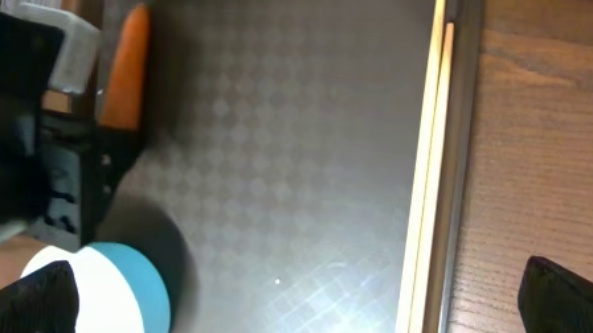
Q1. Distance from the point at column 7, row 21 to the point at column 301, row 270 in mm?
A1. roughly 220 mm

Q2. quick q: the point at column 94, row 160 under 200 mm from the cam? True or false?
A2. False.

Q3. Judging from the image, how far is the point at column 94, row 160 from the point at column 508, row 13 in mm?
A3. ~255 mm

